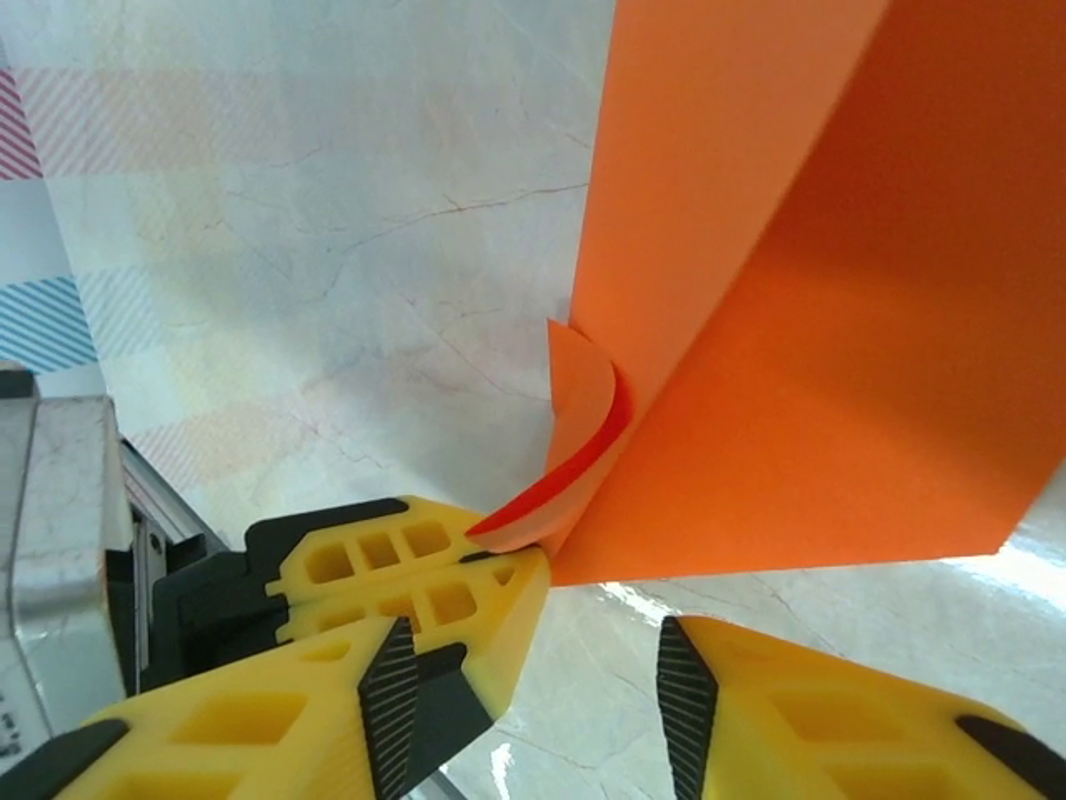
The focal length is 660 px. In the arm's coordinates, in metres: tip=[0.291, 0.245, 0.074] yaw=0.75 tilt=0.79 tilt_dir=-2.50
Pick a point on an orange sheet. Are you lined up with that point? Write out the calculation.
Orange sheet: pixel (860, 409)
Where the gripper would land if lowered straight down: (745, 494)
Gap right in the image ≈ 0.020 m
Gap up in the image ≈ 0.024 m
Image right, in the arm's axes = (cos(yaw), sin(yaw)) = (cos(0.75), sin(0.75)) = (0.732, 0.682)
Image up, in the arm's axes = (-sin(yaw), cos(yaw)) = (-0.682, 0.732)
Move = gap right × image right + gap up × image up = 0.020 × (0.732, 0.682) + 0.024 × (-0.682, 0.732) = (-0.002, 0.031) m
Target = tip + move = (0.291, 0.245) + (-0.002, 0.031) = (0.289, 0.276) m
Length of the move = √((-0.002)² + 0.031²) = 0.031 m
Lined up (within 0.02 m)? 0.031 ≥ 0.02, so no
